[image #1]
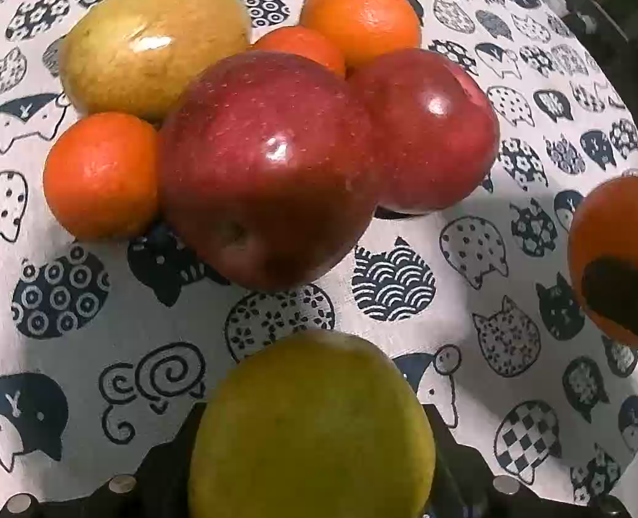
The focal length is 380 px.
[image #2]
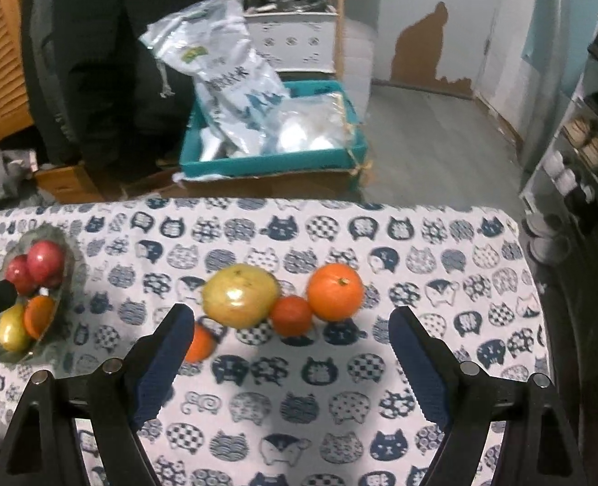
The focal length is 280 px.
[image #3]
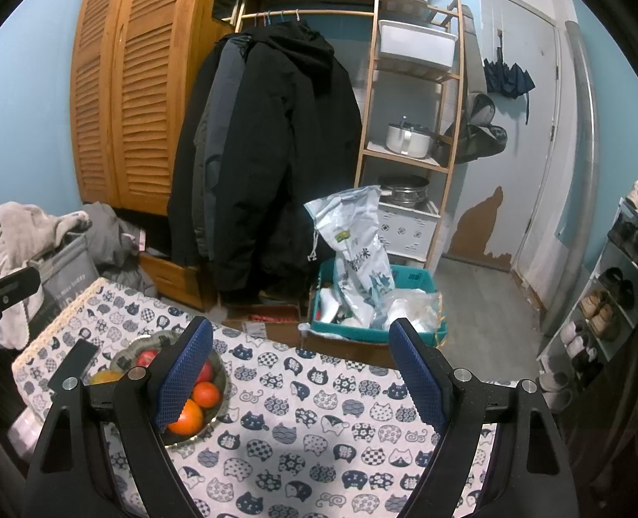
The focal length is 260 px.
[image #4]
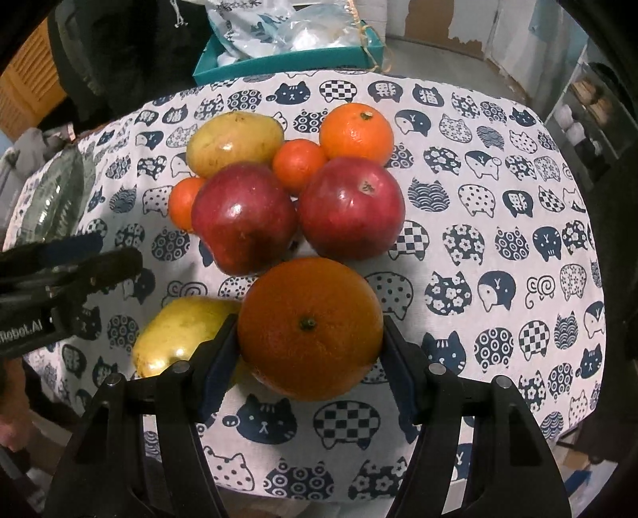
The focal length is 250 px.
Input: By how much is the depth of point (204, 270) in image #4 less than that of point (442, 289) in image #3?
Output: 116.9 cm
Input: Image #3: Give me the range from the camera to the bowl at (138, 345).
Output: 41.2 cm
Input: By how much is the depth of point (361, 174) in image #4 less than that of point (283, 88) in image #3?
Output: 39.2 cm
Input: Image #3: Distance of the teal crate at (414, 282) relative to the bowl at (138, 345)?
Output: 78.1 cm
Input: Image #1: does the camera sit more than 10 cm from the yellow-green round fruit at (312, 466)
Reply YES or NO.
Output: NO
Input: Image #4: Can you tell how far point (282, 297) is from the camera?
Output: 9.0 cm
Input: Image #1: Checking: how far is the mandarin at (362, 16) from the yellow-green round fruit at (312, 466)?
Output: 17.3 cm
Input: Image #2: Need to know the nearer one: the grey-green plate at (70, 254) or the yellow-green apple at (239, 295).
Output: the yellow-green apple
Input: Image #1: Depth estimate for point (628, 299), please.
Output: 8.5 cm
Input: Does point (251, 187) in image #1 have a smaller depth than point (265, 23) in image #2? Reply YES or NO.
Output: YES
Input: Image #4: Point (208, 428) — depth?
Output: 12.5 cm
